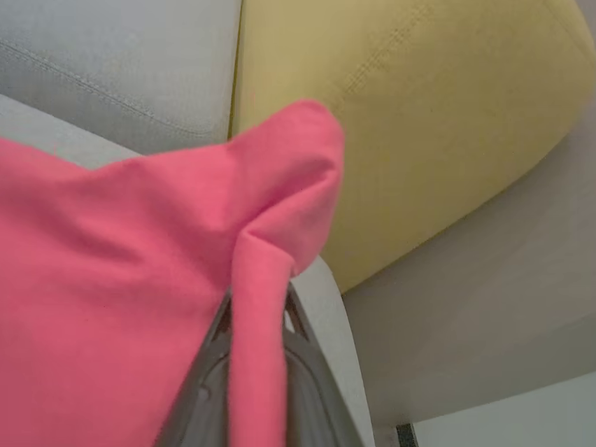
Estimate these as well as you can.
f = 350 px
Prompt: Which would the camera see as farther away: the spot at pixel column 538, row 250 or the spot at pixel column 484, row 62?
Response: the spot at pixel column 538, row 250

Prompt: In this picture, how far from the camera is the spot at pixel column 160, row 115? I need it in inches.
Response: about 16.7 inches

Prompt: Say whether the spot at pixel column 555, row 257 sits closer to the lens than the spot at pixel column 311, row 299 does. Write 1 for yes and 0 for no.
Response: 0

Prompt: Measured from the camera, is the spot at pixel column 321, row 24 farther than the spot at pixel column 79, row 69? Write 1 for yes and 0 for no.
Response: 1

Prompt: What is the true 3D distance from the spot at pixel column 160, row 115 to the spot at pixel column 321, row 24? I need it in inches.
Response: about 9.0 inches

